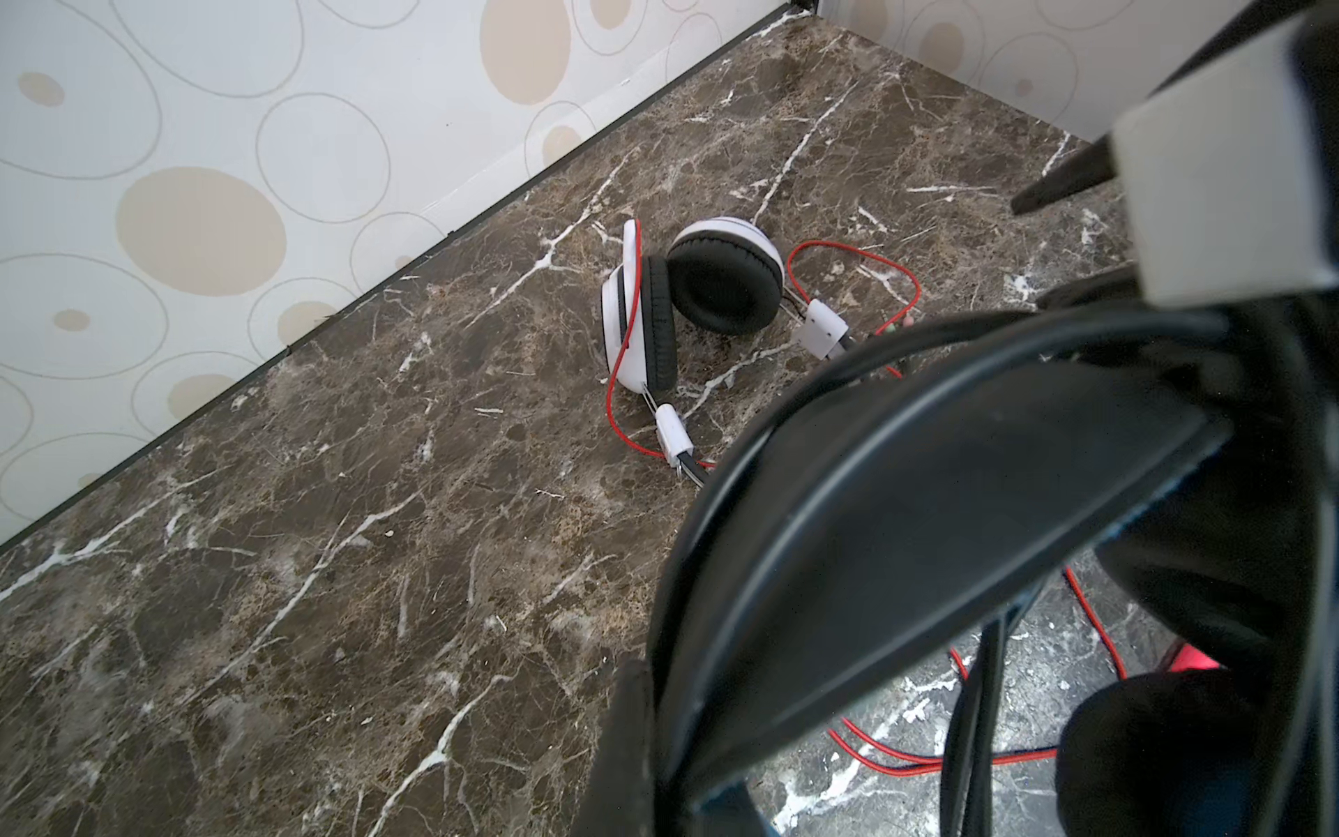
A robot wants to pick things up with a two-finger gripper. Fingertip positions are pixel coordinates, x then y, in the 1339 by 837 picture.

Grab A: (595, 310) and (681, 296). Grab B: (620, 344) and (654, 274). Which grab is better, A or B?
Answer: A

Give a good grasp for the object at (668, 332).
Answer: [[591, 316], [685, 306]]

